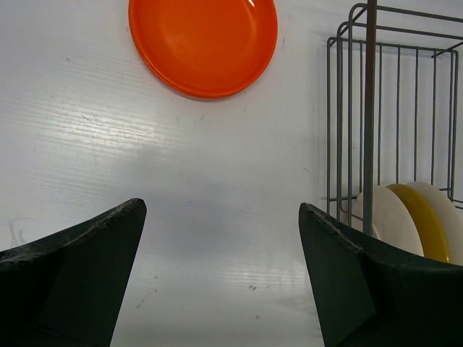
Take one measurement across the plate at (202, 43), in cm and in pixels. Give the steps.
True size ≈ 14.5 cm
Edge pixels: (137, 49), (274, 49)
Size in the image = 274 − 137 = 137 px
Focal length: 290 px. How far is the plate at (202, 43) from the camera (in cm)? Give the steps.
Distance = focal length × true size ÷ size in the image = 290 × 14.5 ÷ 137 = 30.7 cm
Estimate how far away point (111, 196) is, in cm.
29.1
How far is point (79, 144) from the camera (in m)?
0.28
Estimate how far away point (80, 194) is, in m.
0.28
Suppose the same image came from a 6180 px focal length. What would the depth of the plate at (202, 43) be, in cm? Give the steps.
Distance = focal length × true size ÷ size in the image = 6180 × 14.5 ÷ 137 = 654.1 cm
